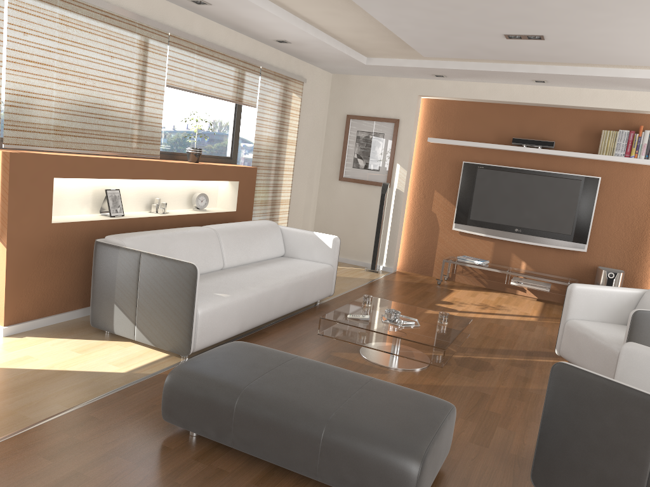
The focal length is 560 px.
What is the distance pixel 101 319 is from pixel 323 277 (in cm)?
207

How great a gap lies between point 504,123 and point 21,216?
5.48 metres

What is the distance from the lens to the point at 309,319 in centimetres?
489

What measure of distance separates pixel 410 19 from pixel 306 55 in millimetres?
2336

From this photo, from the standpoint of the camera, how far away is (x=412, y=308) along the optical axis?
4.51 meters

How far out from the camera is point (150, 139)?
15.4 feet

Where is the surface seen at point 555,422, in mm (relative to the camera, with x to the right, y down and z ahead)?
(1013, 787, 2479)

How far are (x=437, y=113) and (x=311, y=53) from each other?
6.41 ft

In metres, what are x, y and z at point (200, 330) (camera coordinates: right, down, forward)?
(-0.80, 0.56, 3.64)

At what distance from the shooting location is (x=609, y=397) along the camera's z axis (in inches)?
90.5

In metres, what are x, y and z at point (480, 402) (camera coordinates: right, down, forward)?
(0.98, 1.01, 3.56)

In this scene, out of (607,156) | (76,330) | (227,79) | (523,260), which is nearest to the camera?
(76,330)

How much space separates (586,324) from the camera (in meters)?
4.32

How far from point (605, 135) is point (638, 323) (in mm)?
3266

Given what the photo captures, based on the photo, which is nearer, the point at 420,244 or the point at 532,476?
the point at 532,476

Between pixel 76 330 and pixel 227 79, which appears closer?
pixel 76 330

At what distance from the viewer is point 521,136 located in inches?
271

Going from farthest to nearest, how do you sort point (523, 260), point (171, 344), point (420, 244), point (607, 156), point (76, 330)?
point (420, 244), point (523, 260), point (607, 156), point (76, 330), point (171, 344)

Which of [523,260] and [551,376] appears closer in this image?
[551,376]

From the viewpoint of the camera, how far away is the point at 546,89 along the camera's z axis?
6.48 m

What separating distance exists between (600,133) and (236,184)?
4.21 metres

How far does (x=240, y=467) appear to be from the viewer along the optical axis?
2.52m

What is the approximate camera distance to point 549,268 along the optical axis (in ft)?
22.6
